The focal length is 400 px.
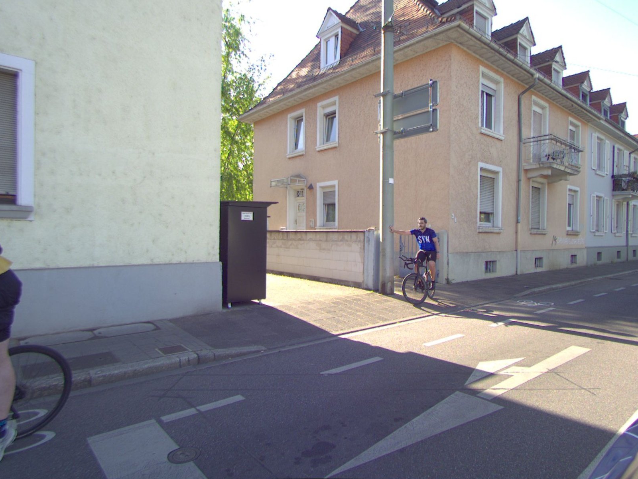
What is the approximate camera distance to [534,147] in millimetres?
15786

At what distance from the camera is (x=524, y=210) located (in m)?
15.4

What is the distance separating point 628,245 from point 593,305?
2104 centimetres

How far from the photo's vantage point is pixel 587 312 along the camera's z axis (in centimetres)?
807

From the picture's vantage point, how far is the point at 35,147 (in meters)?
5.42

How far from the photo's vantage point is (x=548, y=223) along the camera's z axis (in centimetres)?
1695

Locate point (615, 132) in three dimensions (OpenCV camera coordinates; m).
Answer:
(17.25, -5.98, 22.98)

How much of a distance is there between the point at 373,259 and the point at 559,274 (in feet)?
30.2

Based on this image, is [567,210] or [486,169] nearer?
[486,169]

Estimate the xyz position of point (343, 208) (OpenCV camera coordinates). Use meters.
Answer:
(0.97, -1.19, 15.71)

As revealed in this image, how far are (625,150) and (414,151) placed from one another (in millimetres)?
20131

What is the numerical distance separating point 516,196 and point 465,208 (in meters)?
3.70

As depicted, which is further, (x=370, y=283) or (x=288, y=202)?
(x=288, y=202)

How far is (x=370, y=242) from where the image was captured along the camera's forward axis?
999cm

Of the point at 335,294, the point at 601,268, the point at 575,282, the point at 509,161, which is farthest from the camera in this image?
the point at 601,268

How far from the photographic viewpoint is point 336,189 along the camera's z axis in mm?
16017

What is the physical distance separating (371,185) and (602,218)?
53.1 ft

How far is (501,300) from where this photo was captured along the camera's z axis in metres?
9.70

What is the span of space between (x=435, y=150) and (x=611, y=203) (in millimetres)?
16492

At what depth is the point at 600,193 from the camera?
2207cm

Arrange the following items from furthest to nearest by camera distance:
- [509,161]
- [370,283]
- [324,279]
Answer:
[509,161] > [324,279] > [370,283]

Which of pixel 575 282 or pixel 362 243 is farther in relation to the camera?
pixel 575 282

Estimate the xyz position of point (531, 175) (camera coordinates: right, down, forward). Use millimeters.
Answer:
(8504, -2441, 15805)
